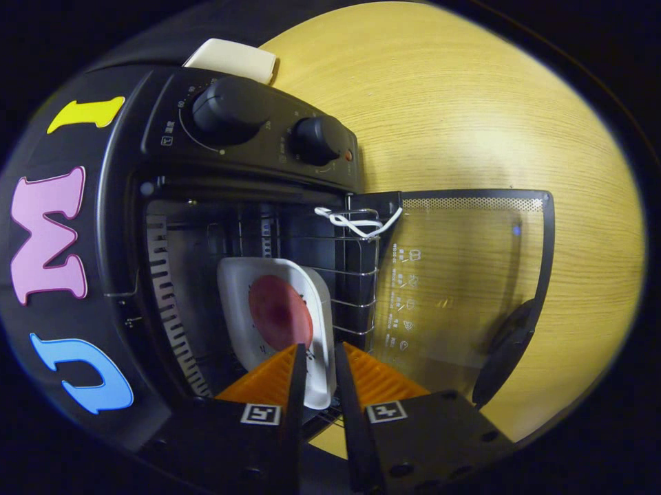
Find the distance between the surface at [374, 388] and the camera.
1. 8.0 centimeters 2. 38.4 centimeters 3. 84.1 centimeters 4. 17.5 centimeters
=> 1
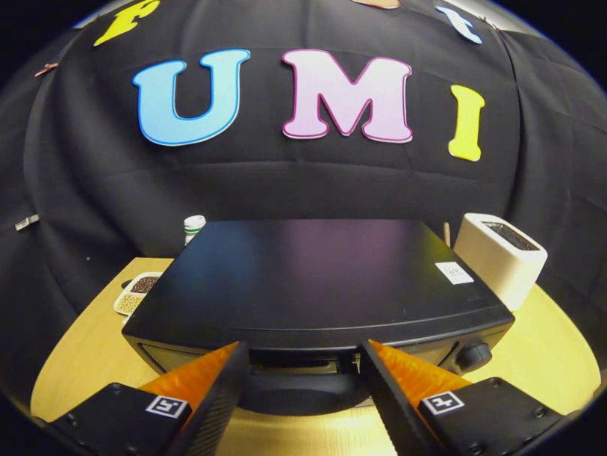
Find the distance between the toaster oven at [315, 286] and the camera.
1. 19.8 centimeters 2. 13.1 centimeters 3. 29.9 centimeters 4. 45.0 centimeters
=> 1
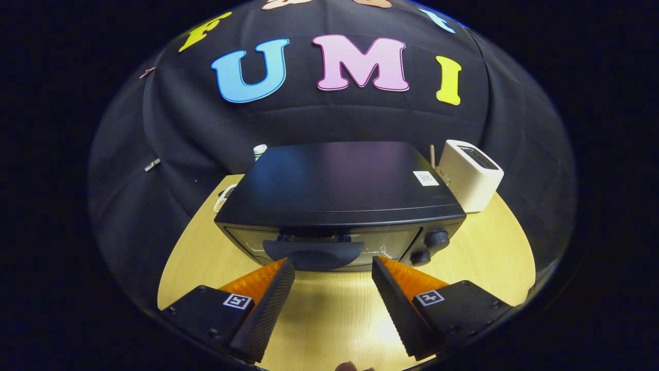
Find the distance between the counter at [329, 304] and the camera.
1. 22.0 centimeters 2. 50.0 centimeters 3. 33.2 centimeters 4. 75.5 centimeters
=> 1
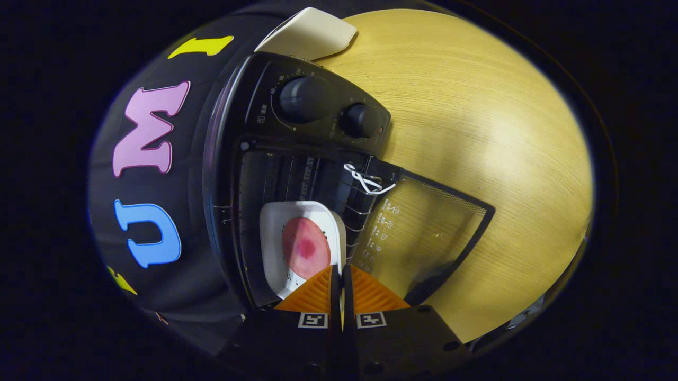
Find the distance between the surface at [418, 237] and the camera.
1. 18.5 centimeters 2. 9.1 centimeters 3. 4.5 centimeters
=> 1
